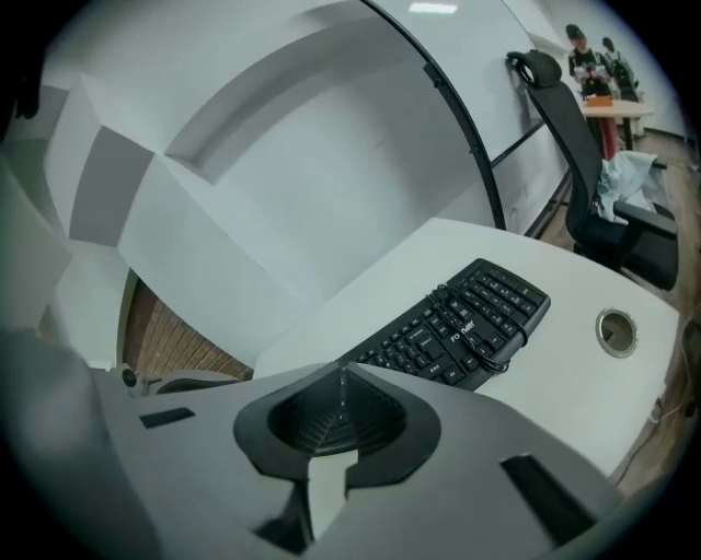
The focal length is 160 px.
distance camera the keyboard at (461, 323)
The keyboard at (461, 323) sits about 19.8 cm away.
How far is the spot at pixel (398, 346) from me, looking through this camera?
Roughly 23.9 cm.
Is the spot at pixel (248, 179) less than 30 cm away from where the picture was taken?
No.
From the viewpoint of this shot, is the spot at pixel (280, 265) under 40 cm away?
No.
How far does the spot at pixel (335, 343) lie from the point of view of this shot?
That's 36.9 cm.
